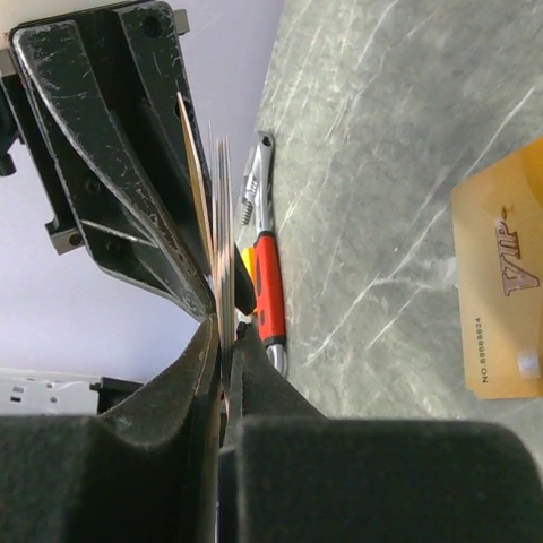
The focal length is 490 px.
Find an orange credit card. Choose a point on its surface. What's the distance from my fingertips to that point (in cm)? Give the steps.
Where the fingertips would meet: pixel (232, 331), depth: about 14.9 cm
Orange credit card: pixel (529, 334), depth: about 16.5 cm
Ahead = object depth - fingertip depth = 16.5 - 14.9 = 1.6 cm
Right of the fingertips: about 10.0 cm
Down from the fingertips: about 0.3 cm
Distance = sqrt(ahead^2 + right^2 + down^2) = sqrt(1.6^2 + 10.0^2 + 0.3^2) = 10.1 cm
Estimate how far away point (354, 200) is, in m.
0.305
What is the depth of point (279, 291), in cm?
41.9
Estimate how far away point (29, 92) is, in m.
0.187
